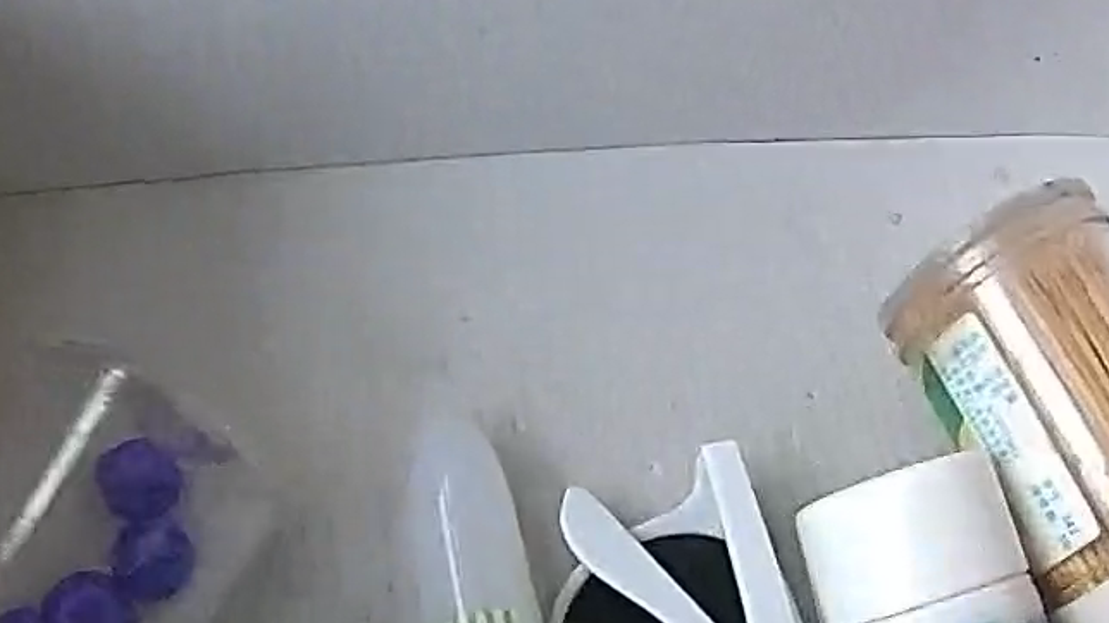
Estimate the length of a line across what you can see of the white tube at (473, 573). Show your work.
Real size ≈ 1.8 cm
Endpoints: (410, 582), (530, 565)
Apparent size = √((530 - 410)² + (582 - 565)²) = 121 px
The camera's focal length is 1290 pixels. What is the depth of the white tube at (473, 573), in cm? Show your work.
Distance = focal length × real size / apparent size = 1290 × 1.8 / 121 = 19.2 cm
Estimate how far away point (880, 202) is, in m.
0.231
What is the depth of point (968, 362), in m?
0.186
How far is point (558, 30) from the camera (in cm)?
20.1
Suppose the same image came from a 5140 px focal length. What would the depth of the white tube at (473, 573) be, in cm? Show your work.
Distance = focal length × real size / apparent size = 5140 × 1.8 / 121 = 76.5 cm
